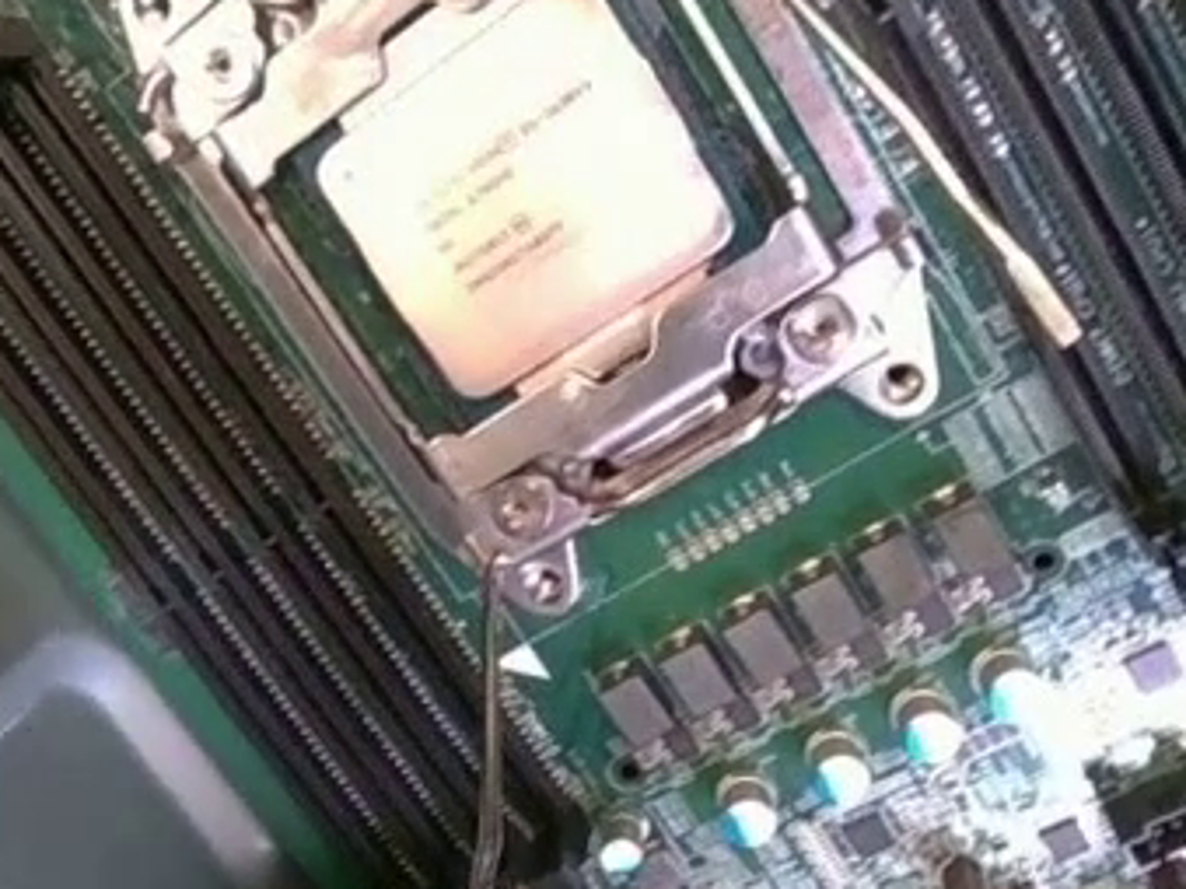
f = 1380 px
If the cpu at (519, 173) were slid straight toward the metal-framed socket at (750, 358), would it move left or right across the image?
A: left
B: right
Answer: B
A robot computes the horizontal offset from the metal-framed socket at (750, 358) to the cpu at (519, 173) in image pixels, with x increasing rightward. Is that offset positive or negative?
A: negative
B: positive
Answer: A
If y counts upward from the bottom of the image, does max(y of the metal-framed socket at (750, 358), y of the cpu at (519, 173)) equal the y of the metal-framed socket at (750, 358)?
A: no
B: yes
Answer: A
